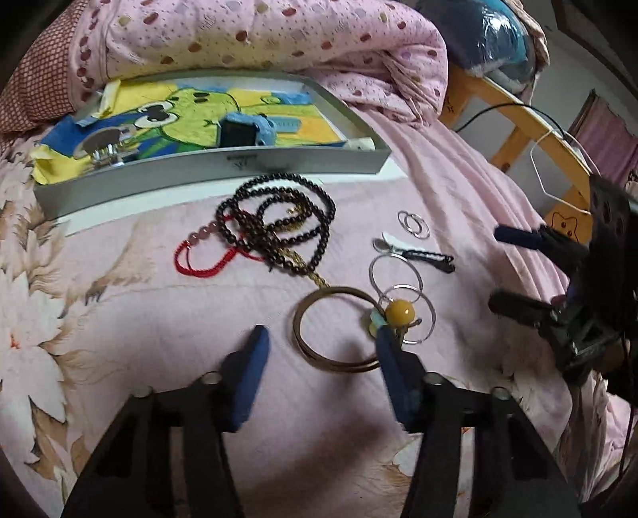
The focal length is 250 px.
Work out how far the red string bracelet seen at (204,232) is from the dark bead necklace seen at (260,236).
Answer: About 1.5 in
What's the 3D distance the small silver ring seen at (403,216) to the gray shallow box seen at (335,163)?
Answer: About 3.3 in
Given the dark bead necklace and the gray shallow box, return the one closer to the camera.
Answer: The dark bead necklace
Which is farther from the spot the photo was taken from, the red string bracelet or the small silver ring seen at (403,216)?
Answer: The small silver ring
